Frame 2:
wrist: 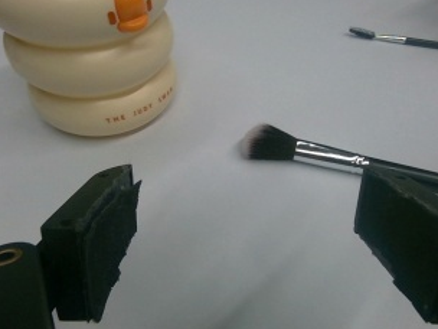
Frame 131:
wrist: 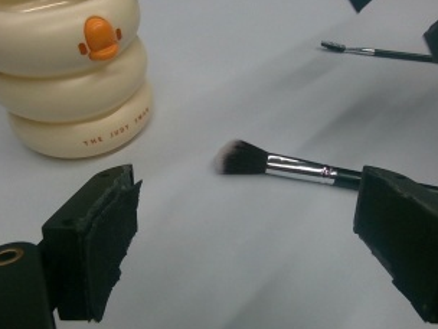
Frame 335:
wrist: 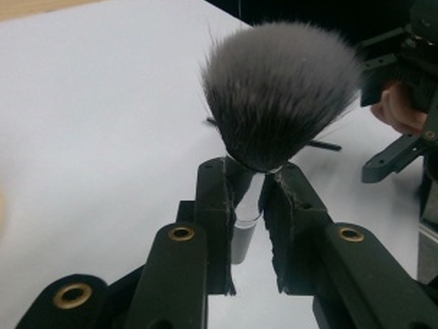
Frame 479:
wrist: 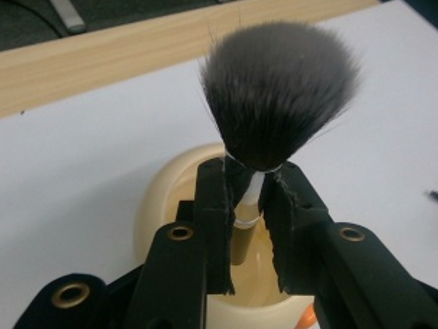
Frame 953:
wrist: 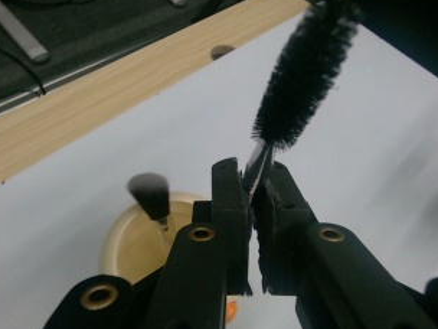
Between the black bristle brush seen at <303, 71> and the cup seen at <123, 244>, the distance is eighteen centimetres.
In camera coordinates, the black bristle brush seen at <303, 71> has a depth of seven centimetres.
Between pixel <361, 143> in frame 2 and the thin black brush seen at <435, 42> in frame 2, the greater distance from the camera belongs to the thin black brush seen at <435, 42> in frame 2.
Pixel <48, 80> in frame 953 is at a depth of one hundred twenty-two centimetres.
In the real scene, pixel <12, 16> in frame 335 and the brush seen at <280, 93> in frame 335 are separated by forty-six centimetres, point to point.
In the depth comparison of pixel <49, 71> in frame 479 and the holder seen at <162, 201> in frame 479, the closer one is the holder seen at <162, 201> in frame 479.
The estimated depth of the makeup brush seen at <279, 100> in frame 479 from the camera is six centimetres.
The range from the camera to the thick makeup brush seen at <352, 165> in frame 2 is twenty centimetres.
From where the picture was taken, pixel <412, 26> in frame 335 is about twenty-two centimetres away.
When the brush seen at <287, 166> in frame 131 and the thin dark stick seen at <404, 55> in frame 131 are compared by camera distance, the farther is the thin dark stick.
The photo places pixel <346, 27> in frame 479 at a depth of forty-four centimetres.
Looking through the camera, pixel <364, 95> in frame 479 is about thirty-eight centimetres away.
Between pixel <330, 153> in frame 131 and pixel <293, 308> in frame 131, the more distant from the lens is pixel <330, 153> in frame 131.
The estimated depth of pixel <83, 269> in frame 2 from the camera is seven centimetres.
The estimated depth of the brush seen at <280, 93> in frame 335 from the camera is six centimetres.
